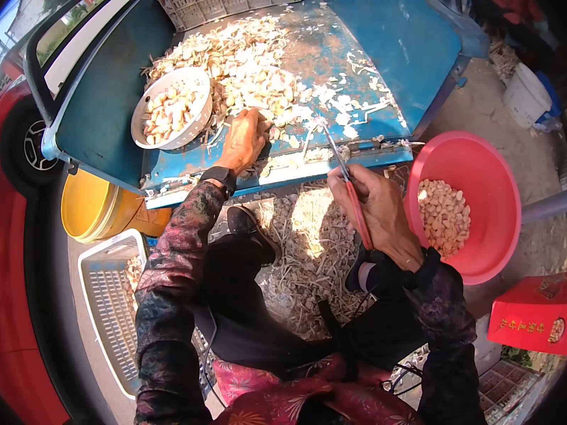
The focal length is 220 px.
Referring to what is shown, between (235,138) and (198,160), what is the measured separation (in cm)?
12.5

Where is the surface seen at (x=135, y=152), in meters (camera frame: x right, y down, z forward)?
(-0.338, -0.137, 0.405)

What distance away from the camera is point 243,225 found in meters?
0.686

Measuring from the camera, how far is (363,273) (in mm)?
583

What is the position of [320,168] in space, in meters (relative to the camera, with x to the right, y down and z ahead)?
(0.069, -0.081, 0.397)

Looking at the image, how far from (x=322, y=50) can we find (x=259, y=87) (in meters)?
0.213

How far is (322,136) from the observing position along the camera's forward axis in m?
0.387

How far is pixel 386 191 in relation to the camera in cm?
22.7

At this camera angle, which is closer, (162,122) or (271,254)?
(162,122)

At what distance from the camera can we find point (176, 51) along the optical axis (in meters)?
0.416

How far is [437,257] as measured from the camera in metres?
0.218

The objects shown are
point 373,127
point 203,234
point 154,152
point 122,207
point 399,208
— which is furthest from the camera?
point 122,207

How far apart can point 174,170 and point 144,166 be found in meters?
0.098

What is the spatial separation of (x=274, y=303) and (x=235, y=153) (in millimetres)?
541

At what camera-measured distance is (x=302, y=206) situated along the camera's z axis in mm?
735

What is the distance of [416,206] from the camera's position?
0.402m

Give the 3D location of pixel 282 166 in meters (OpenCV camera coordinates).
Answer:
(-0.002, -0.086, 0.399)

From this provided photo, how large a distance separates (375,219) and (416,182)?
0.267 metres

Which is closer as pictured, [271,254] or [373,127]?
[373,127]

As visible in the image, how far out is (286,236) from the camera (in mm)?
719

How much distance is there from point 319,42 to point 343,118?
27.7 cm

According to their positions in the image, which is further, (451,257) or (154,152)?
(451,257)

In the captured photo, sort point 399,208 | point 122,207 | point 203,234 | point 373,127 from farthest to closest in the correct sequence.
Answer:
point 122,207 > point 373,127 > point 203,234 > point 399,208
